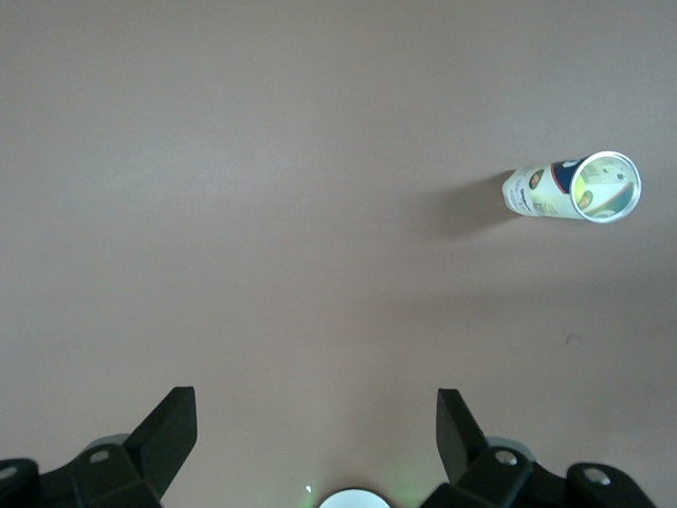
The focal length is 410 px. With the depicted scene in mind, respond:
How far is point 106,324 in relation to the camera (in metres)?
0.684

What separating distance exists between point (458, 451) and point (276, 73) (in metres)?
0.621

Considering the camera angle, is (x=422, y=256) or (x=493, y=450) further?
(x=422, y=256)

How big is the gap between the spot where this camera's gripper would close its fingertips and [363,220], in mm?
511

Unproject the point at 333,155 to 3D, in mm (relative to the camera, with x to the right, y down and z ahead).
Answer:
(-13, -162, 642)

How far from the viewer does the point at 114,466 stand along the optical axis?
101mm

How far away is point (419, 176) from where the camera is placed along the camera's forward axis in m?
0.647

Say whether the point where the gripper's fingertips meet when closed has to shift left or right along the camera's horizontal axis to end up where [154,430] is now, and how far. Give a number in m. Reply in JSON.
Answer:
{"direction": "left", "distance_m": 0.044}

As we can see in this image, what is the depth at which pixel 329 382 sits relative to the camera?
698 millimetres

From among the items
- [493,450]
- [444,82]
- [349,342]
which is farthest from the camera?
[349,342]

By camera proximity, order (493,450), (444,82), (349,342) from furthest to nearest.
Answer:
(349,342)
(444,82)
(493,450)

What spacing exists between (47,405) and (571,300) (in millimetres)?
913

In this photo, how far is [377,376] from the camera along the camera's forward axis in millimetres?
697

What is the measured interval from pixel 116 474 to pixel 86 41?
727mm

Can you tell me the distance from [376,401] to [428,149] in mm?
428

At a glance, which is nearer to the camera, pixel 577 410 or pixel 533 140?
pixel 533 140

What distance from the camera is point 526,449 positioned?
716 mm

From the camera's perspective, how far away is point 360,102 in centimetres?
63.1

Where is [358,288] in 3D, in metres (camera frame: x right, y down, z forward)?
(0.027, 0.049, 0.674)

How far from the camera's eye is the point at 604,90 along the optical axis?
0.628 m

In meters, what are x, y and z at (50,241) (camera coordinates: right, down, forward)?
(-0.476, -0.027, 0.663)

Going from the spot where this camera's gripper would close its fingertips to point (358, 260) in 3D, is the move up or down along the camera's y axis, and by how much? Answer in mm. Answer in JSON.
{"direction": "up", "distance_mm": 58}

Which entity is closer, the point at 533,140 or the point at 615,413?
the point at 533,140

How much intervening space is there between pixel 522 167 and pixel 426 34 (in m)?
0.252

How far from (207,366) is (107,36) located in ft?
1.777

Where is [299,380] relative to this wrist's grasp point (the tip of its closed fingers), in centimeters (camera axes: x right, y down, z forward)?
(-6.1, 14.5, 53.4)

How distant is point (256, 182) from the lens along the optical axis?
64.9 centimetres
